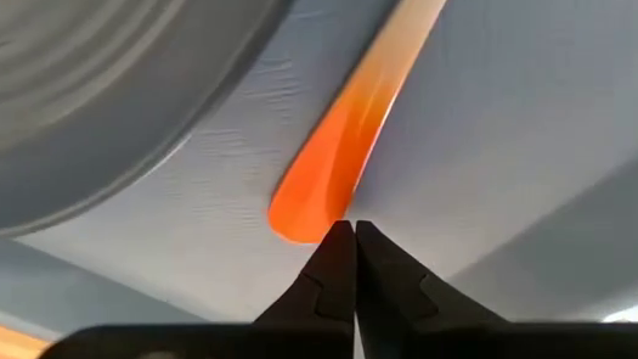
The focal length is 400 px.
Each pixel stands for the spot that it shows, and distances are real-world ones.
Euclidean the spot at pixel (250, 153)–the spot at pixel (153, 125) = 29 millimeters
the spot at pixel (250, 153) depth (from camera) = 117 millimeters
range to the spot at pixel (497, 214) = 123 millimeters
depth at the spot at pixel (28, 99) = 115 millimeters
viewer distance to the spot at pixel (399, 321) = 63 millimeters
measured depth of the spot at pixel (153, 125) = 113 millimeters
